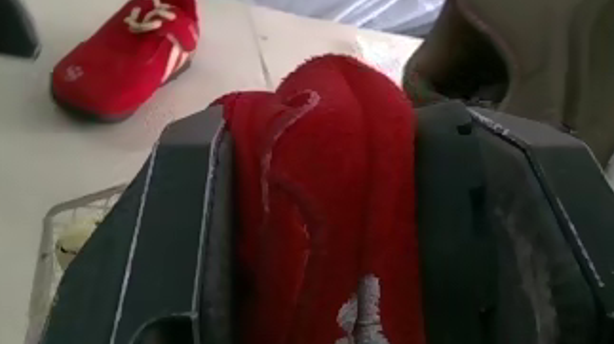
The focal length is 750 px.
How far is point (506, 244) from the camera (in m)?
0.081
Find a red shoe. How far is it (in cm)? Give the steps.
Location: (141, 46)
Edge pixels: (104, 25), (158, 88)
Size in the image = sqrt((158 - 104)**2 + (88 - 25)**2) = 83 px
Physical size ~ 6.8 cm
Depth = focal length * physical size / size in the image = 750 * 6.8 / 83 = 61.4 cm
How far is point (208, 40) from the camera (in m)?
0.719
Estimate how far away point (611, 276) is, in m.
0.065
